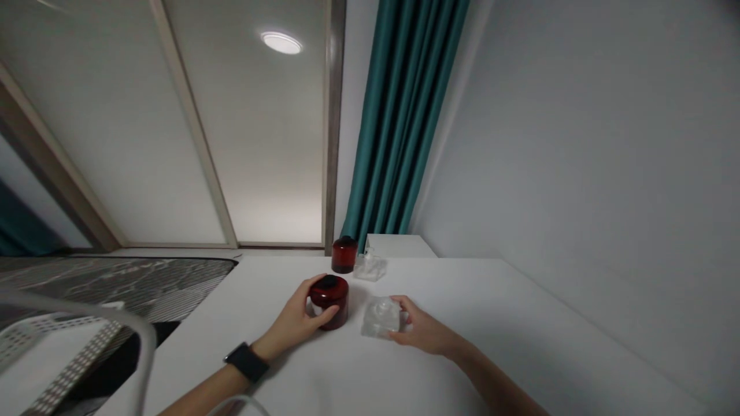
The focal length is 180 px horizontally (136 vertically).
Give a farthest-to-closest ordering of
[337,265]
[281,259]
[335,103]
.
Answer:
[281,259] > [335,103] > [337,265]

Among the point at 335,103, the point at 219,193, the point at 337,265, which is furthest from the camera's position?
the point at 219,193

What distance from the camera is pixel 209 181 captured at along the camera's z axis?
1.33 m

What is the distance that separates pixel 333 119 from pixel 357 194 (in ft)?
1.91

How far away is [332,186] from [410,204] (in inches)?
22.59

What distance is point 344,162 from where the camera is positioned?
1153 mm

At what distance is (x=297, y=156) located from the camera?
1.56 m

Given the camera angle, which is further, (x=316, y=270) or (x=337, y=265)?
(x=316, y=270)

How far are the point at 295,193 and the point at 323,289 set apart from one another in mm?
1612

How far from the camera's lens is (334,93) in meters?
0.97

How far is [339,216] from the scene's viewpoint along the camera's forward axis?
140.7cm

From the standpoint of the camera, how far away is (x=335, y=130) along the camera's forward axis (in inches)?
42.11

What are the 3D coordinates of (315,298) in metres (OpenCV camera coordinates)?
(-0.101, 0.218, 0.341)

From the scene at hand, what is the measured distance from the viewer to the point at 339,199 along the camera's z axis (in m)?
1.32

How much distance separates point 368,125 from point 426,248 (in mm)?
1144

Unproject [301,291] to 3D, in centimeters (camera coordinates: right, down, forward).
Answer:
(-12.6, 19.7, 33.4)

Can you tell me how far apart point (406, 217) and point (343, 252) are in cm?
90.3

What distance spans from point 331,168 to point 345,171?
0.376 feet

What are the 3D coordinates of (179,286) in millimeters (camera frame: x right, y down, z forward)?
(-692, 369, 663)

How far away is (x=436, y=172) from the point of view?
48.82 inches

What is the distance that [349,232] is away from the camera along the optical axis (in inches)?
54.57

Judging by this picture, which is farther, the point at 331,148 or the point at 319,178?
the point at 319,178

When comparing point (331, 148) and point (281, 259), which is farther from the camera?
point (281, 259)
